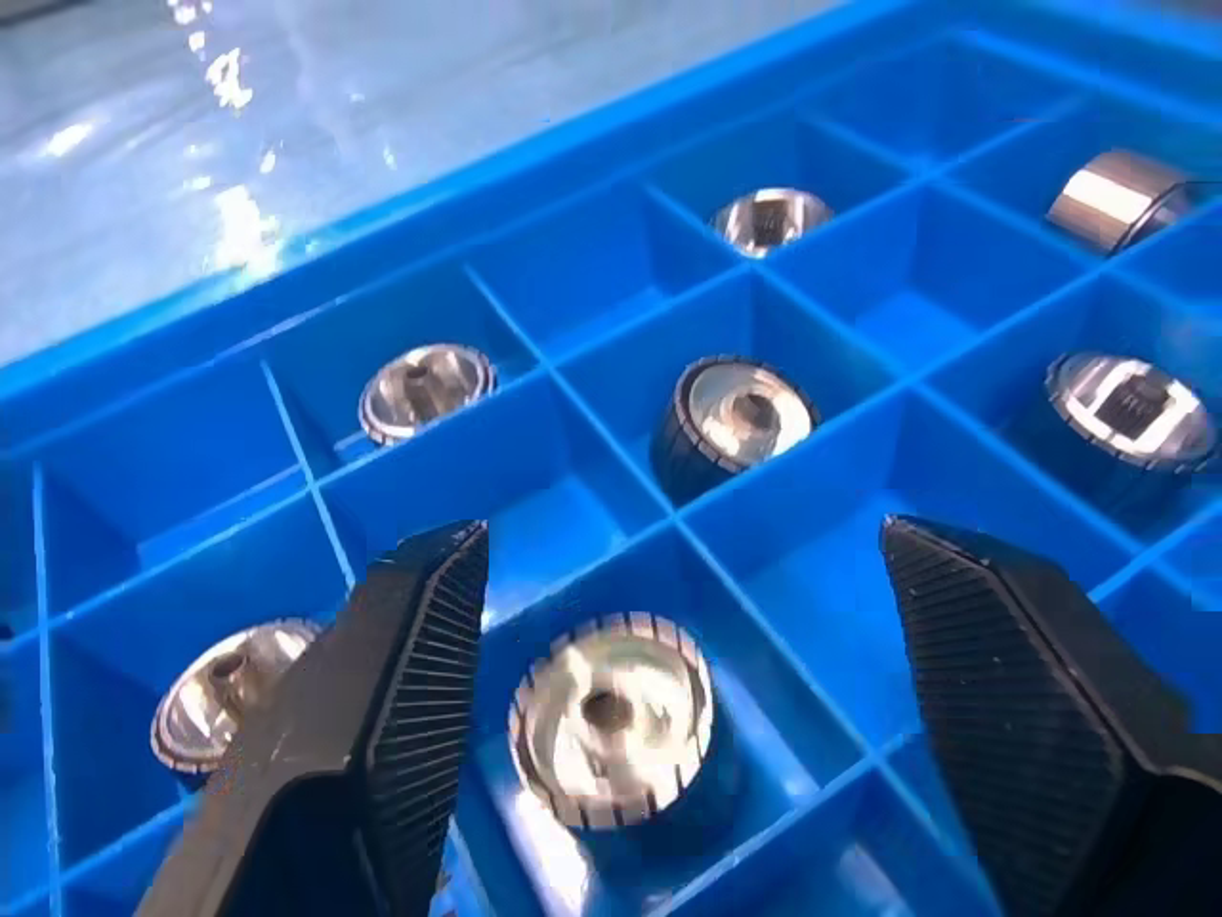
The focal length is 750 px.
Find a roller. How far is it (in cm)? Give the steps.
Location: (611, 719)
Edges: (508, 727), (728, 727)
Span in the image = 728 - 508 = 220 px
Physical span ≈ 3.8 cm
Depth = focal length × physical span / span in the image = 750 × 3.8 / 220 = 13.0 cm
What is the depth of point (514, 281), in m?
0.20
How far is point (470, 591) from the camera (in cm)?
9.1
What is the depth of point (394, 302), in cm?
18.5
